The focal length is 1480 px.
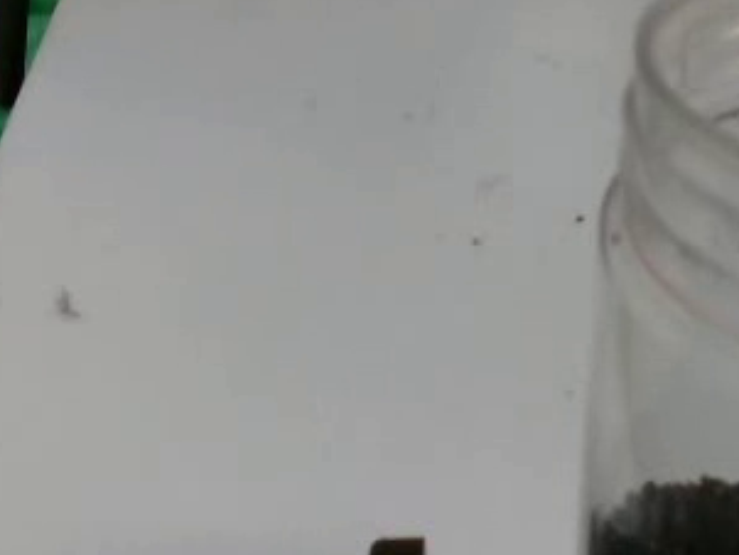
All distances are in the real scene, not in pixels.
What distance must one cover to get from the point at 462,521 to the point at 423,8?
0.33m

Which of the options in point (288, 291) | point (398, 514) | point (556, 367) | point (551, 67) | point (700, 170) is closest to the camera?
point (700, 170)

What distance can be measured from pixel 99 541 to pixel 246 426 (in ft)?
0.17

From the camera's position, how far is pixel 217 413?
392 mm

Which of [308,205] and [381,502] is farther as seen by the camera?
[308,205]

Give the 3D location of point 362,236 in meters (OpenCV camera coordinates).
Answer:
(-0.002, -0.013, 0.467)

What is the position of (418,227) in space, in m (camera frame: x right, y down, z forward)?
(0.016, -0.016, 0.472)

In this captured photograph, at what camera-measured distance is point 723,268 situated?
0.12 m

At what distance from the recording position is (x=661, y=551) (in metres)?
0.14

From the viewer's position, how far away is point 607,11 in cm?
62.0

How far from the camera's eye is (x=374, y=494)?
36.1 cm

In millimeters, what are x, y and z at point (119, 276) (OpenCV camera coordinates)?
(-75, 0, 452)

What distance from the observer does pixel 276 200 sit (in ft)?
1.61

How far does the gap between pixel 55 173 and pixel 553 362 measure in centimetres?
19.6

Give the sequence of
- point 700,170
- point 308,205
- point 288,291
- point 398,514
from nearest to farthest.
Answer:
point 700,170 → point 398,514 → point 288,291 → point 308,205

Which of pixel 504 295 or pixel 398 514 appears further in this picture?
pixel 504 295

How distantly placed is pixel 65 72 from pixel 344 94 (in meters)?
0.11

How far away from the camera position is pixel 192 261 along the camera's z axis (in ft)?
1.50

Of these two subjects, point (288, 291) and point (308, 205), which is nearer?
point (288, 291)

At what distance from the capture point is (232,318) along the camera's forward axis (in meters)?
0.43

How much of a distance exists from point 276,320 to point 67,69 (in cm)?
20.0

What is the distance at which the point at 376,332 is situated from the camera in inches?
16.60
